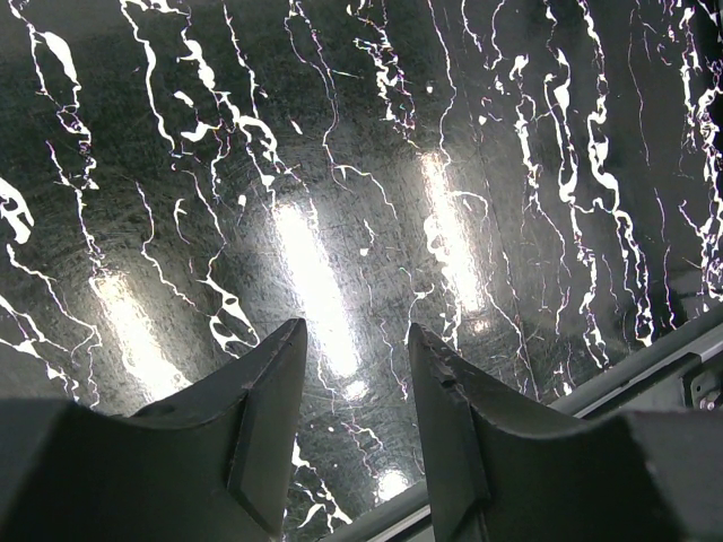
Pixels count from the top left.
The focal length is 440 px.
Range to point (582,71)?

approximately 35.9 cm

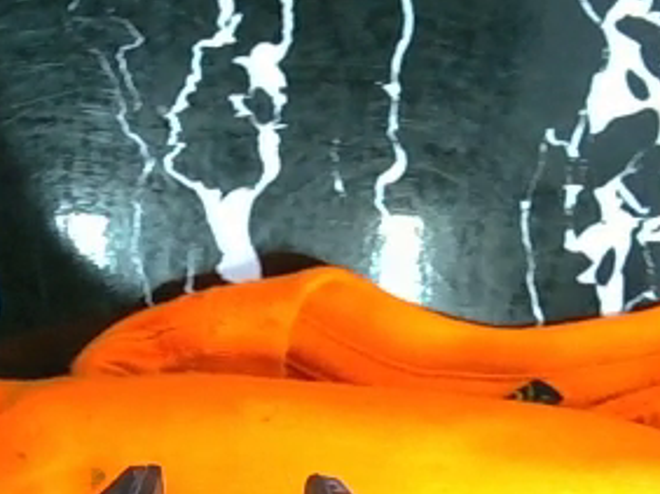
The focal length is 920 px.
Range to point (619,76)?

approximately 22.4 cm

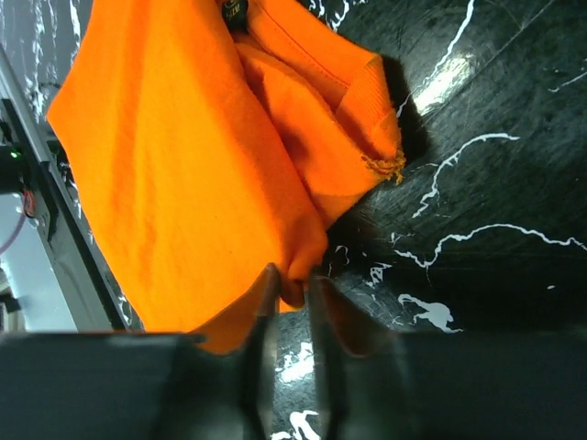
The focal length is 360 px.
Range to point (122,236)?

approximately 24.2 cm

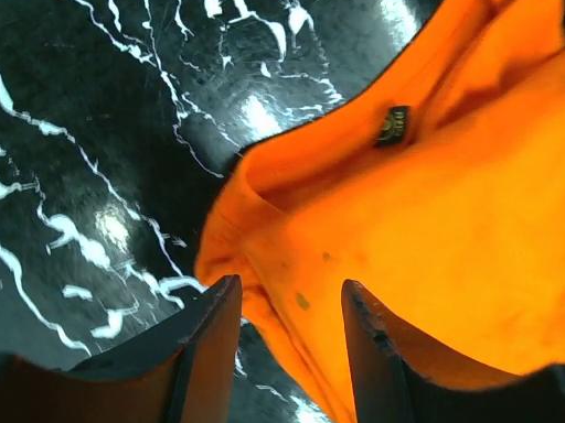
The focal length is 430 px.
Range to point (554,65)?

approximately 18.9 cm

